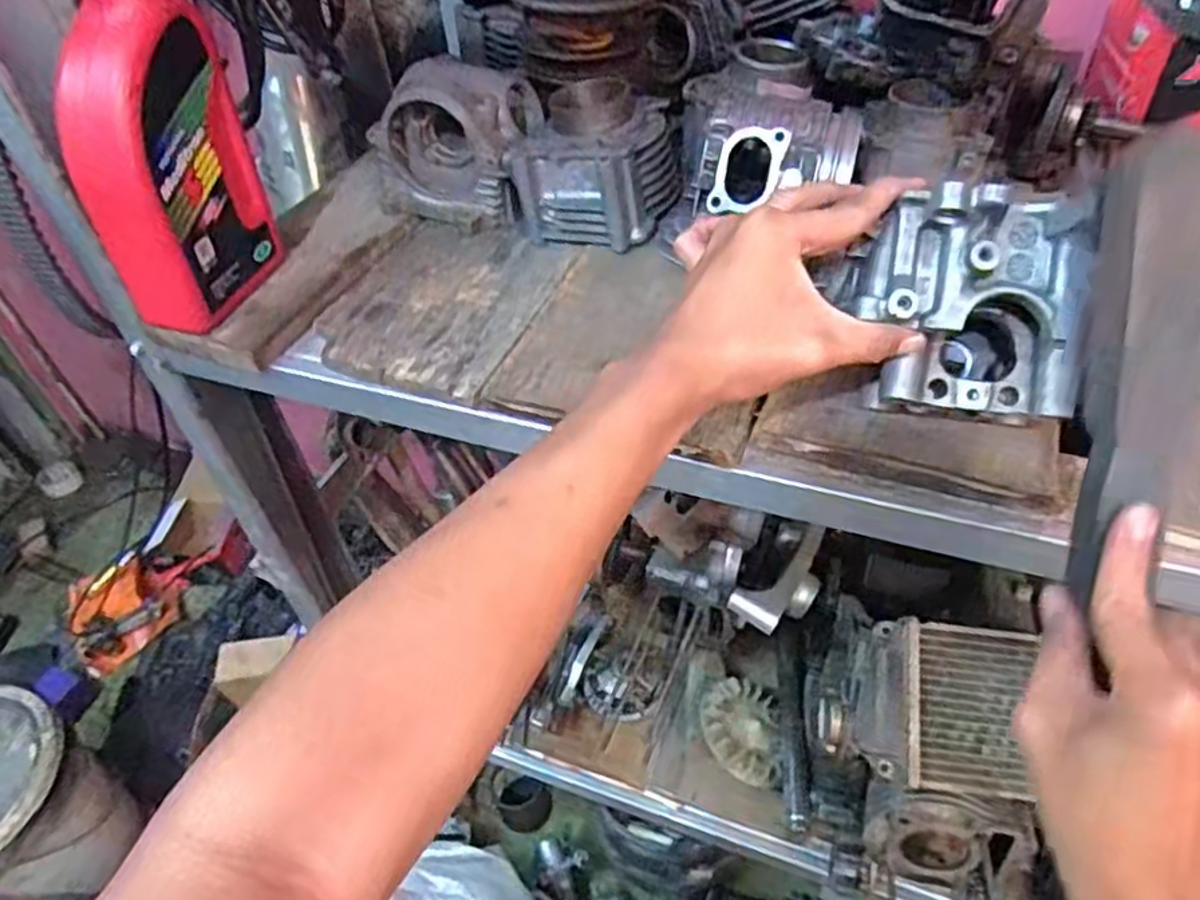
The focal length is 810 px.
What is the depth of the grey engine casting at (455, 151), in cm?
64.8
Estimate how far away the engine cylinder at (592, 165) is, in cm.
63.7
